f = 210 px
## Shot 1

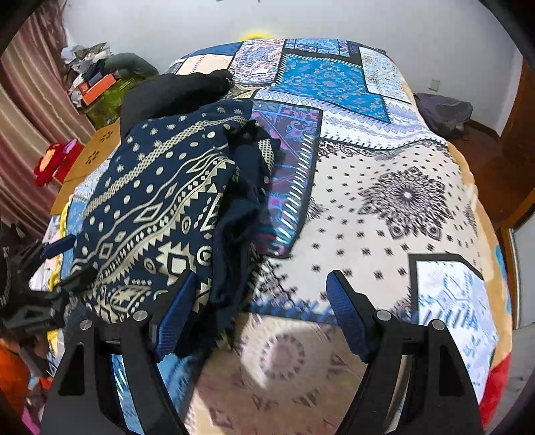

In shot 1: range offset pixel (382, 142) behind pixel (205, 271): 15 centimetres
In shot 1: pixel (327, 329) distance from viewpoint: 10 centimetres
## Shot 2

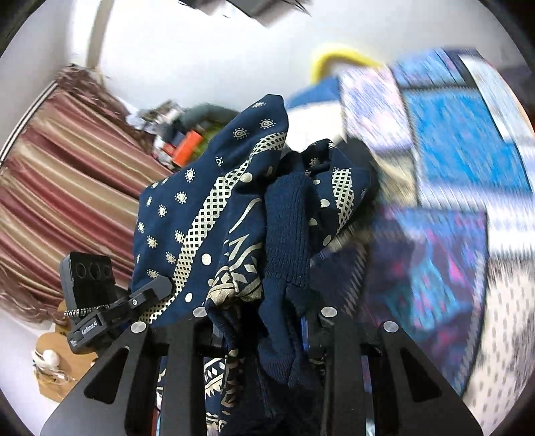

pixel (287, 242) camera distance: 10 centimetres
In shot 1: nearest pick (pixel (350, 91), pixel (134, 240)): Pixel (134, 240)
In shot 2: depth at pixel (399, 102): 30 centimetres
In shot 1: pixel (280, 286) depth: 13 centimetres
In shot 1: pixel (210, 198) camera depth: 14 centimetres
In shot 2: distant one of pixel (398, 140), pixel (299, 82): Pixel (299, 82)
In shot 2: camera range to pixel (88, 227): 130 centimetres
